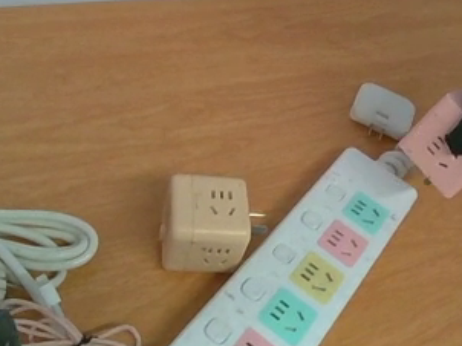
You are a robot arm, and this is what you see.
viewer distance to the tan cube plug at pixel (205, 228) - 421 mm
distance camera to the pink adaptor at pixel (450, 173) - 469 mm
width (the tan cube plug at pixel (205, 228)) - 62 mm
